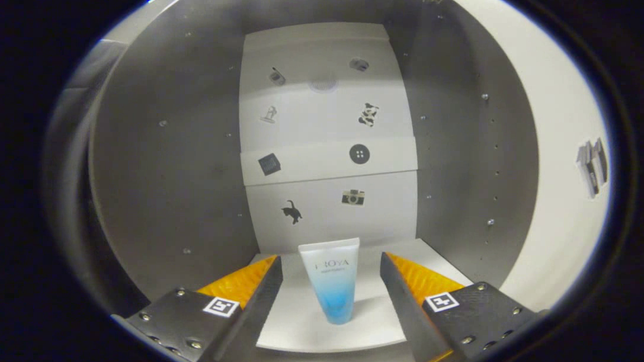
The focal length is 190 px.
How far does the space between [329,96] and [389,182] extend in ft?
0.74

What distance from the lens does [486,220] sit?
164 mm

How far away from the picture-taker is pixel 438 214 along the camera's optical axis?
0.930 feet

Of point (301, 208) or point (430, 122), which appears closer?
point (430, 122)

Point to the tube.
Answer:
(332,284)

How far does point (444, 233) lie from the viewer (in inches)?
10.45

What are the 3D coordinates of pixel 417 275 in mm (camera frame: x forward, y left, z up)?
(98, -60, -69)

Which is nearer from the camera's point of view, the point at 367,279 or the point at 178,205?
the point at 178,205

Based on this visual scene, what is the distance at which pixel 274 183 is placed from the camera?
1.175ft

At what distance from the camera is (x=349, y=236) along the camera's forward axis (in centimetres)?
36.4

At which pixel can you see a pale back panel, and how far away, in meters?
(327, 139), 0.353 meters

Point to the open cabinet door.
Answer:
(547,157)

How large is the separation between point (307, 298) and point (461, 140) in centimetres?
32.2

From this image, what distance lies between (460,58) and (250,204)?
446mm

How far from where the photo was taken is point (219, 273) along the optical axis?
0.22 m

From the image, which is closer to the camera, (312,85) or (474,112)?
(474,112)

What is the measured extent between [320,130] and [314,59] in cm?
19.4

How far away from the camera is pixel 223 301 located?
68 mm

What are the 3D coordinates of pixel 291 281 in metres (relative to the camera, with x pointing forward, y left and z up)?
(0.267, 0.051, -0.181)

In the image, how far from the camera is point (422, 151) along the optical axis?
32.3cm
